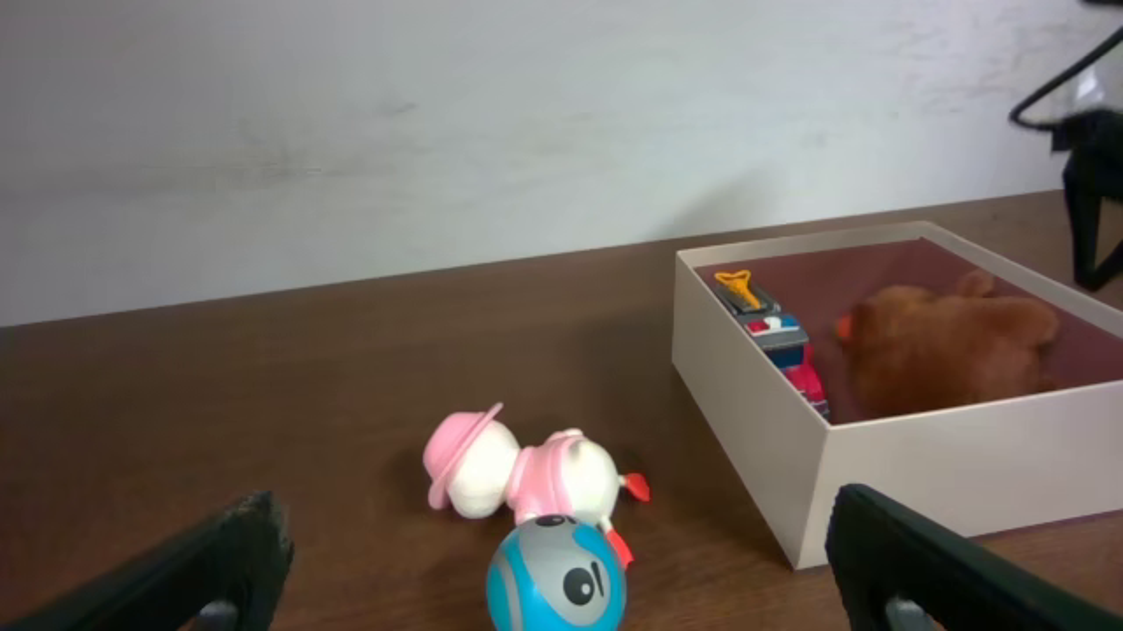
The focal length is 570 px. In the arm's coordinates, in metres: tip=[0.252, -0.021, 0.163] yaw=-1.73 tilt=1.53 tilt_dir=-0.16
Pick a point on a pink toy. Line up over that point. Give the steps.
Pink toy: pixel (555, 479)
Where the gripper would land: below the image
Gap right in the image ≈ -0.012 m
Gap up in the image ≈ 0.143 m
Image right, in the arm's axes = (cos(yaw), sin(yaw)) = (cos(-1.73), sin(-1.73)) = (-0.159, -0.987)
Image up, in the arm's axes = (-sin(yaw), cos(yaw)) = (0.987, -0.159)
Move = gap right × image right + gap up × image up = -0.012 × (-0.159, -0.987) + 0.143 × (0.987, -0.159) = (0.143, -0.011) m
Goal = tip + move = (0.252, -0.021) + (0.143, -0.011) = (0.395, -0.032) m
Distance to move = √(0.143² + (-0.011)²) = 0.143 m
Lined up before moving (within 0.02 m)? 0.143 ≥ 0.02, so no
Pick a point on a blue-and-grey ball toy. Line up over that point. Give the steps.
Blue-and-grey ball toy: pixel (555, 572)
Where the gripper would land: below the image
Gap right in the image ≈ -0.009 m
Gap up in the image ≈ 0.077 m
Image right, in the arm's axes = (cos(yaw), sin(yaw)) = (cos(-1.73), sin(-1.73)) = (-0.159, -0.987)
Image up, in the arm's axes = (-sin(yaw), cos(yaw)) = (0.987, -0.159)
Move = gap right × image right + gap up × image up = -0.009 × (-0.159, -0.987) + 0.077 × (0.987, -0.159) = (0.077, -0.003) m
Goal = tip + move = (0.252, -0.021) + (0.077, -0.003) = (0.329, -0.024) m
Distance to move = √(0.077² + (-0.003)²) = 0.077 m
Lined up before moving (within 0.02 m)? 0.077 ≥ 0.02, so no
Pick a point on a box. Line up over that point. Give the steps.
Box: pixel (1001, 465)
Where the gripper would land: below the image
Gap right in the image ≈ 0.193 m
Gap up in the image ≈ 0.125 m
Image right, in the arm's axes = (cos(yaw), sin(yaw)) = (cos(-1.73), sin(-1.73)) = (-0.159, -0.987)
Image up, in the arm's axes = (-sin(yaw), cos(yaw)) = (0.987, -0.159)
Move = gap right × image right + gap up × image up = 0.193 × (-0.159, -0.987) + 0.125 × (0.987, -0.159) = (0.093, -0.210) m
Goal = tip + move = (0.252, -0.021) + (0.093, -0.210) = (0.345, -0.231) m
Distance to move = √(0.093² + (-0.210)²) = 0.230 m
Lined up before moving (within 0.02 m)? 0.230 ≥ 0.02, so no
